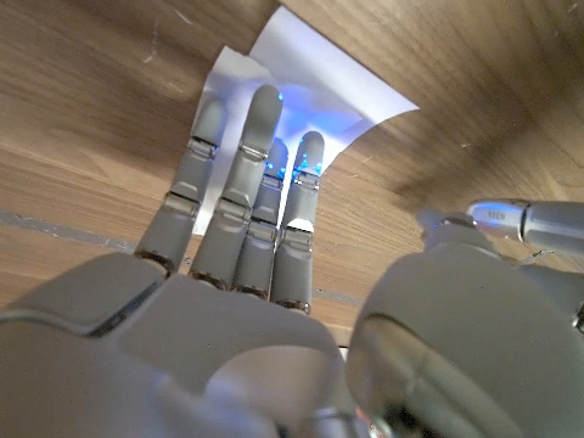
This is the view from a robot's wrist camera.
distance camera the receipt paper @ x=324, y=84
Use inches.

5.1 in.

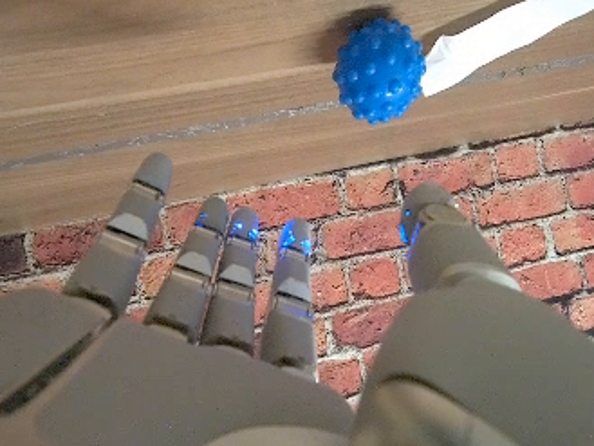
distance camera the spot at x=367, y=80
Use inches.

10.5 in.

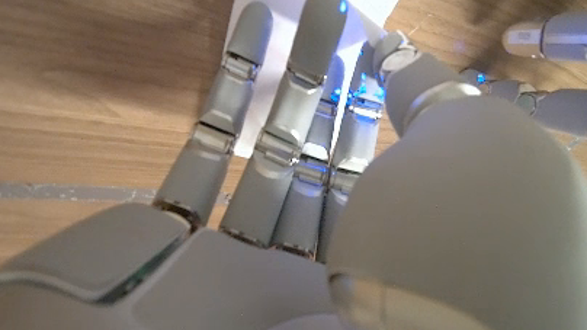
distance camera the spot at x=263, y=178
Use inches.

4.5 in.

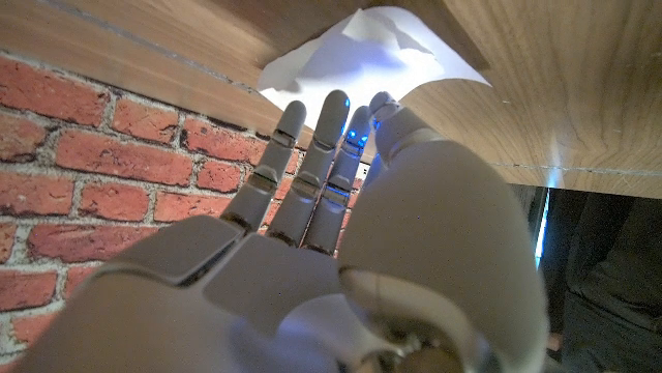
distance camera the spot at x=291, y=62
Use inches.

6.7 in.

